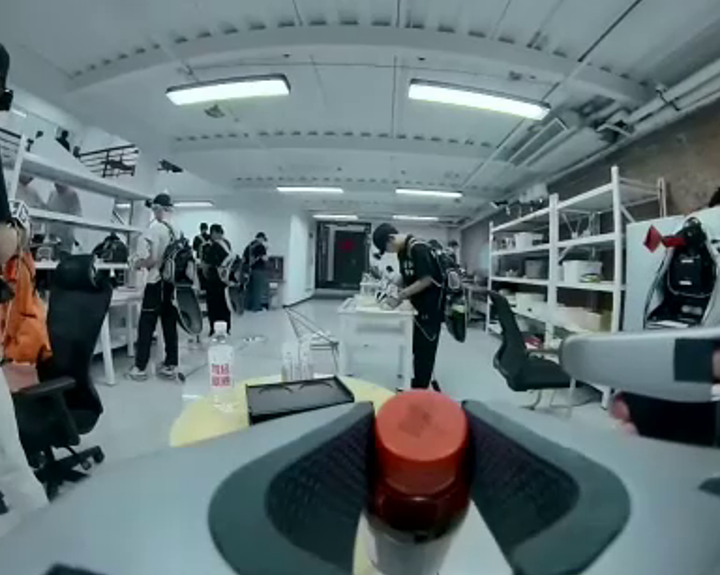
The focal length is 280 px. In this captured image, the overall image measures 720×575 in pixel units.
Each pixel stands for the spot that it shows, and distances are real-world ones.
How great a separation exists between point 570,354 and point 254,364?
10.742ft

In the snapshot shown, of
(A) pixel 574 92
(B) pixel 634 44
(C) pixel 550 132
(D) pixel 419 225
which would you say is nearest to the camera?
(B) pixel 634 44

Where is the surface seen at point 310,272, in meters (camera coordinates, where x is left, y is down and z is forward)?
(0.986, -0.291, 5.661)

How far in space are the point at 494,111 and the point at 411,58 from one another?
1.183 m

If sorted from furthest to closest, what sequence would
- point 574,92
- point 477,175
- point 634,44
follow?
point 477,175
point 574,92
point 634,44

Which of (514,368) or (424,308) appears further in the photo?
(424,308)

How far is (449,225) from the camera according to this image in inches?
195.34

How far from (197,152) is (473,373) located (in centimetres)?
482.4

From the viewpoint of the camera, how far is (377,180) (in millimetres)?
4814

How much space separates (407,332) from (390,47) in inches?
83.14

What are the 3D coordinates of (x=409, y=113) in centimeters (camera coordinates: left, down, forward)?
(-50.4, -198.8, 284.3)

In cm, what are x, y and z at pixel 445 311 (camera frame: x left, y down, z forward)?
(-66.8, 20.0, 216.2)

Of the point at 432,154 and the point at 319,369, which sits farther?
the point at 432,154

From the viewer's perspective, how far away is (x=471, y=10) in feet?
4.299

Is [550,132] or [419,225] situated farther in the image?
[419,225]

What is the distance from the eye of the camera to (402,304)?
2.215m

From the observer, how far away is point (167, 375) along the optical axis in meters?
2.427

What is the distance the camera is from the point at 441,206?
4.813 m

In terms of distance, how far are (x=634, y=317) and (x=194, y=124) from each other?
5179 mm

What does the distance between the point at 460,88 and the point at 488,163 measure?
7.259ft

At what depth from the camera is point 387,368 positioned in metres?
3.017

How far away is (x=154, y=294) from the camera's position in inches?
90.79

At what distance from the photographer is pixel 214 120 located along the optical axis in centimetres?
320.9
